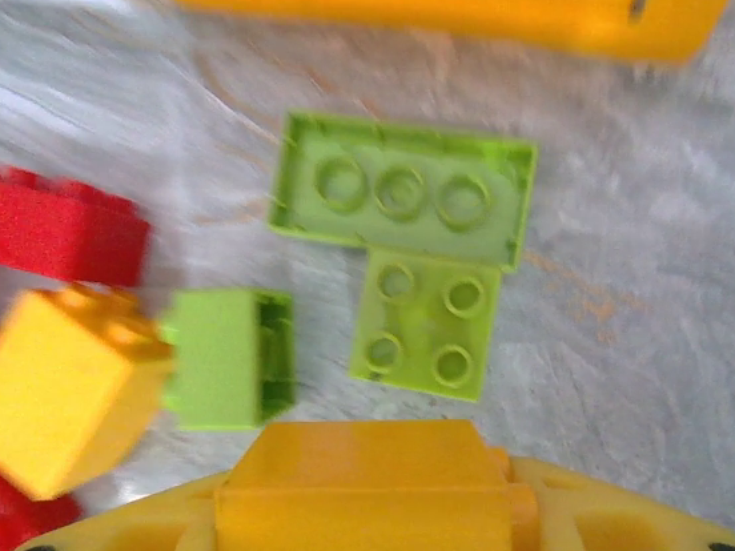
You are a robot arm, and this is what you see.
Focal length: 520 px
Range to pixel 353,260 (centimeters)? A rough figure will do.

14

From the camera, how far is pixel 80,505 (centimeters)? A rough figure will do.

15

Does pixel 577,374 fall at a range of less than 8.4 centimetres from the camera?

No

What distance is pixel 559,179 from the camera at (centimeters)? A rough figure will do.

14

i need the depth for pixel 212,100
In centimeters, please. A rough figure will do.

15

between pixel 36,334 and pixel 497,52 which is further from camera

pixel 497,52

Work out how far pixel 559,179 is from pixel 212,100. In centimeters, please. A rough figure will do.

10

I'm wondering how far pixel 497,52 is from pixel 577,374. In centimeters, please. A rough figure will do.

9

